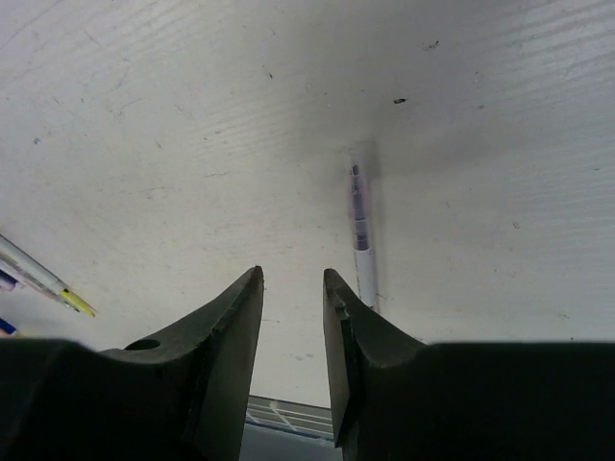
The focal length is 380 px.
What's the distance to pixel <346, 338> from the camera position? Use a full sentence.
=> Measured from the camera, pixel <346, 338> is 8.3 centimeters away.
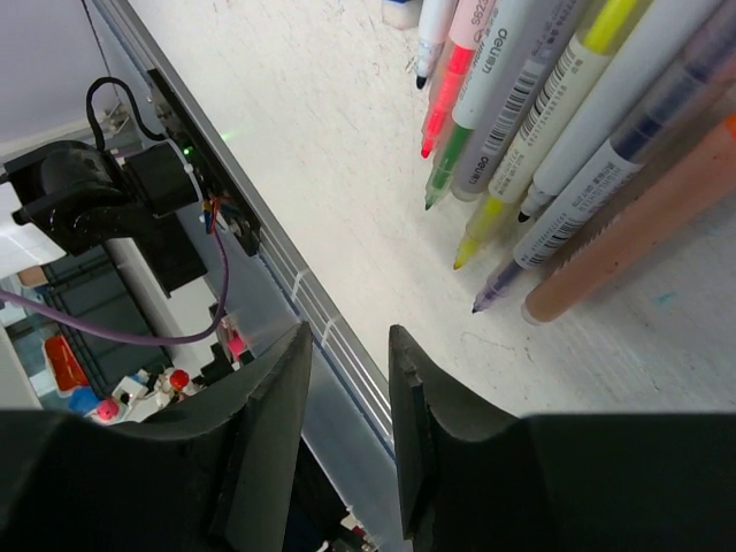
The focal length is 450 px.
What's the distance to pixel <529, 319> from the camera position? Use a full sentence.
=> Measured from the camera, pixel <529, 319> is 14.6 centimeters away.
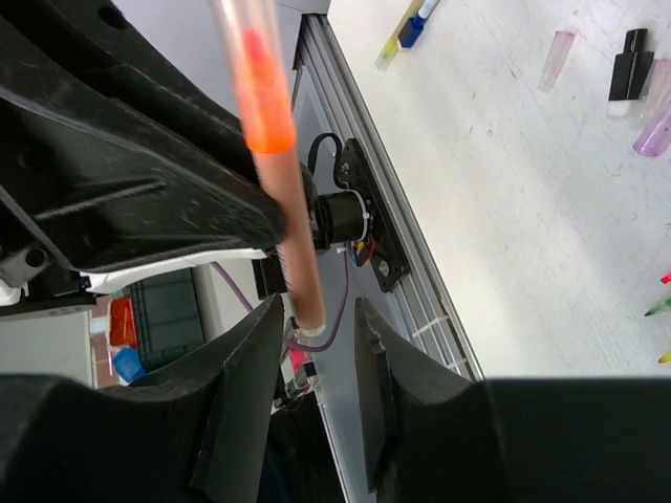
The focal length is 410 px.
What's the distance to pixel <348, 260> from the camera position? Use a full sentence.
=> Measured from the camera, pixel <348, 260> is 62.7 centimeters away.
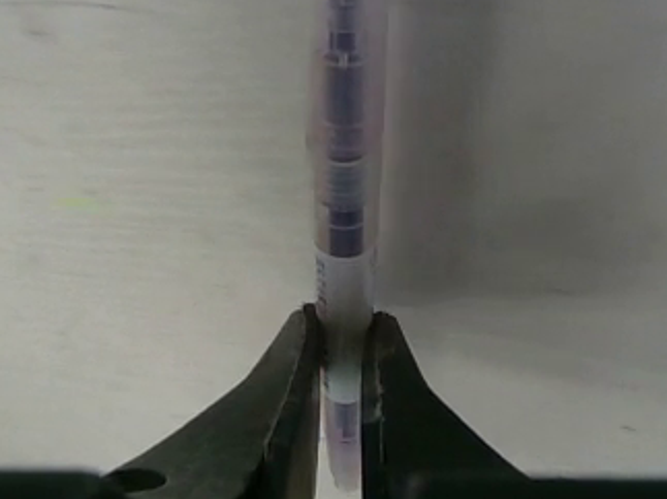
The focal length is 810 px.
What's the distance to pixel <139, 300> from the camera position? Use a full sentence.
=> Measured from the camera, pixel <139, 300> is 18.8 centimeters away.
